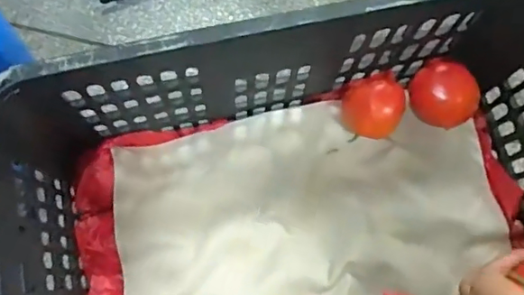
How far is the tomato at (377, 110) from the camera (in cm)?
57.7
